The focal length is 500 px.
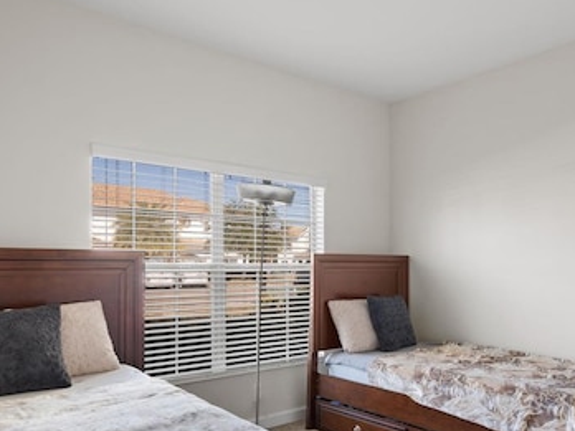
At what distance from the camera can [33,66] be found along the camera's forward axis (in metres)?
3.10

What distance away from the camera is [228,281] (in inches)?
147

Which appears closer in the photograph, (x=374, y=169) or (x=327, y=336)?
(x=327, y=336)

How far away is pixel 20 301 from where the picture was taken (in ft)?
9.31

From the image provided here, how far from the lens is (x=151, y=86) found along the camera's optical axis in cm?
349

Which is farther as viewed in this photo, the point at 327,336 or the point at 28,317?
the point at 327,336

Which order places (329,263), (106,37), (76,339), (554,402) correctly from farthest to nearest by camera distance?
(329,263) → (106,37) → (76,339) → (554,402)

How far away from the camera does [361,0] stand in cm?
304

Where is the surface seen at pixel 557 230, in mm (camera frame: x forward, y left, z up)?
(3382, -1950, -108)

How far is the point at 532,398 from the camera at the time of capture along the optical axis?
2418 mm

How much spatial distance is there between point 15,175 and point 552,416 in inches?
124

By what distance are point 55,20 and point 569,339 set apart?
3.88 meters

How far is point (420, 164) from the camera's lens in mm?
4473

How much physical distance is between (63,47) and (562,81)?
10.8 feet

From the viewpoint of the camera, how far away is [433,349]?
3629 millimetres

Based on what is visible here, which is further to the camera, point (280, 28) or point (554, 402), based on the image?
point (280, 28)

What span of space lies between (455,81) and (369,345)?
2.34 meters

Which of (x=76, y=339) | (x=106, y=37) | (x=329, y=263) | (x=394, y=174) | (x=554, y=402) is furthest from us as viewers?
(x=394, y=174)

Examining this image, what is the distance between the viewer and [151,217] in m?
3.45

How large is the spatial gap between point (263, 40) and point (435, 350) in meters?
2.55

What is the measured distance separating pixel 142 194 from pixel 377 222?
2.17 m

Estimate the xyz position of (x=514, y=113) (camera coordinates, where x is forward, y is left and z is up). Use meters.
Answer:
(3.74, -1.76, 0.78)

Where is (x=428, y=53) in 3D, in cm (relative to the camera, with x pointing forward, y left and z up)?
(370, -106, 119)
